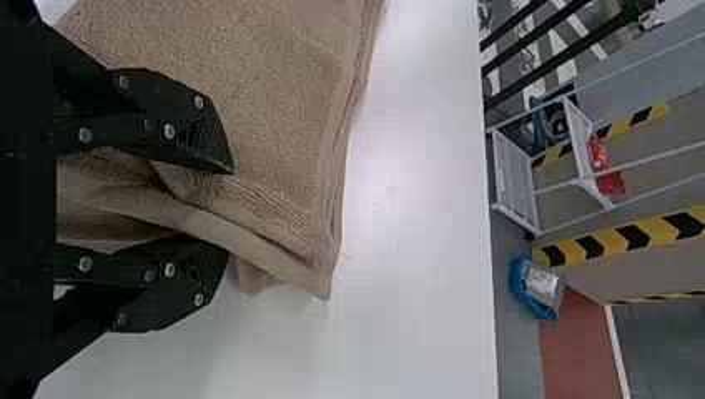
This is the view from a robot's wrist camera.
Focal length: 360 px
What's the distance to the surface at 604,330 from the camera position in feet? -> 7.5 feet
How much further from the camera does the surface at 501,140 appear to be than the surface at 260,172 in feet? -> 6.3 feet
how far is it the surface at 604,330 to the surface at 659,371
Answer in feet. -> 2.4 feet
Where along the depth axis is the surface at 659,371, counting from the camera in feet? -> 8.4 feet
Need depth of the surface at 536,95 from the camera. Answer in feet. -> 9.1 feet
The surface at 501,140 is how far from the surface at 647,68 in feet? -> 2.6 feet
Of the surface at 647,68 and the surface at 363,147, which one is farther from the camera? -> The surface at 647,68
